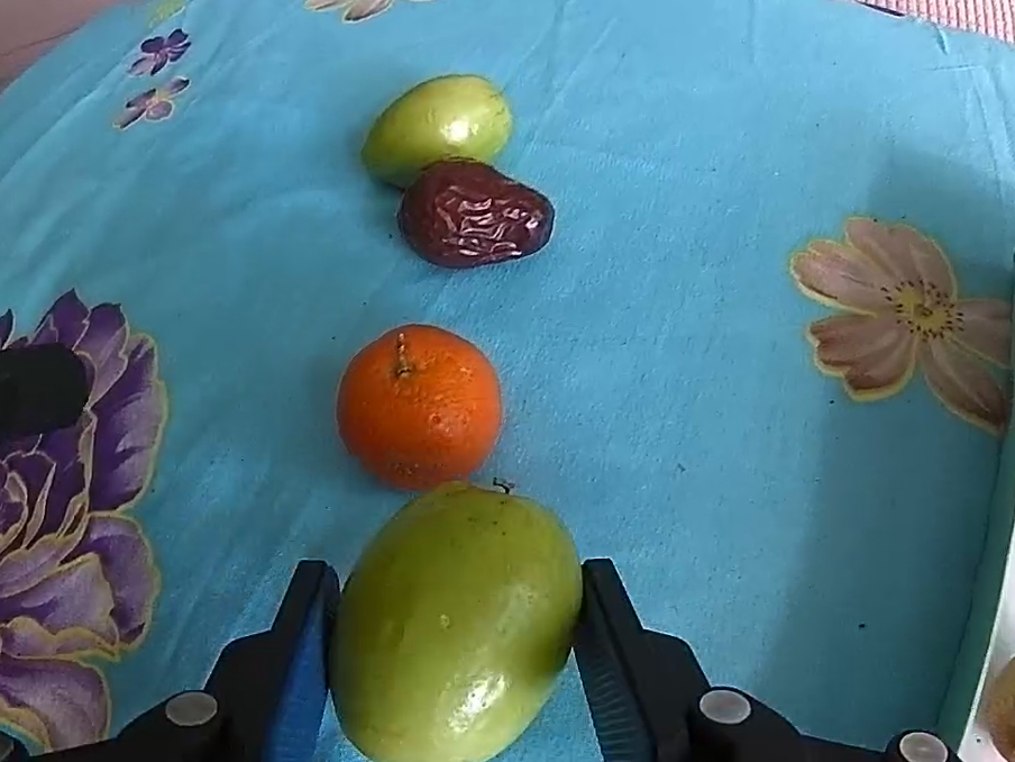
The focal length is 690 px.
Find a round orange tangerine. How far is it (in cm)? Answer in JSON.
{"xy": [419, 406], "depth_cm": 14.9}
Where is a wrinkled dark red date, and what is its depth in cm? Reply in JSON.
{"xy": [477, 215], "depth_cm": 18.8}
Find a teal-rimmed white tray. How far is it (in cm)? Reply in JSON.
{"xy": [1014, 440], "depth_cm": 11.8}
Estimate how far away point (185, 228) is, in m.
0.243
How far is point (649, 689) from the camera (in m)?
0.082
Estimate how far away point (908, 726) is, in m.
0.109
